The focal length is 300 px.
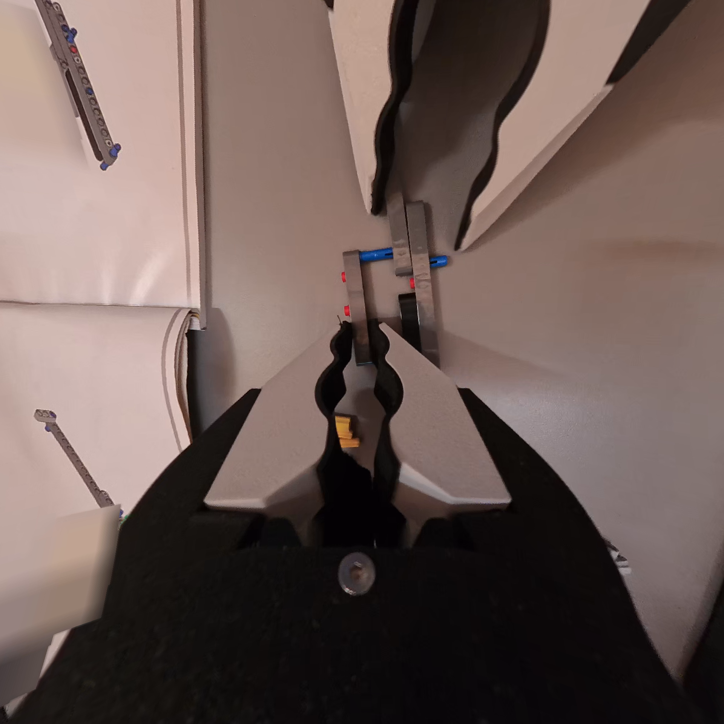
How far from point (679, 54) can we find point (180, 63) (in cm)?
21.5

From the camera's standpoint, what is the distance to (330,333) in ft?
0.41

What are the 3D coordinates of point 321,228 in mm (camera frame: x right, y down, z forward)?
(-20, -66, 149)

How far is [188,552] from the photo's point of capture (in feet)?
0.18

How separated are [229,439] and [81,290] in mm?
159

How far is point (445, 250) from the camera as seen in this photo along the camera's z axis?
0.469 feet

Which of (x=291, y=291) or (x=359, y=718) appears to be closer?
(x=359, y=718)

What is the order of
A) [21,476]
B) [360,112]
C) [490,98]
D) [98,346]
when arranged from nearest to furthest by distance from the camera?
[360,112] → [490,98] → [98,346] → [21,476]

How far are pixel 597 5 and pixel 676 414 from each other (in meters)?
0.15

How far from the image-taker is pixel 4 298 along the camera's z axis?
0.17 metres

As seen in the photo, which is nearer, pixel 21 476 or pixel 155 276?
pixel 155 276

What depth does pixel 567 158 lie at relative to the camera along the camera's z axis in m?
0.13

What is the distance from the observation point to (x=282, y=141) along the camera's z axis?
0.15 m

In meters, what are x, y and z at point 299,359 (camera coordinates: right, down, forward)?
(-0.023, -0.001, 0.110)

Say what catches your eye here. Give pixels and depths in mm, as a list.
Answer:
- blue pin (378, 255): 143 mm
- open instruction booklet (98, 215): 159 mm
- bench (568, 352): 142 mm

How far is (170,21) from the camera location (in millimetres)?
142

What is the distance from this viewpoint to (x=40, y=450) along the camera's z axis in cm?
18.2

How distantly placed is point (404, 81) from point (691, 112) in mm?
122
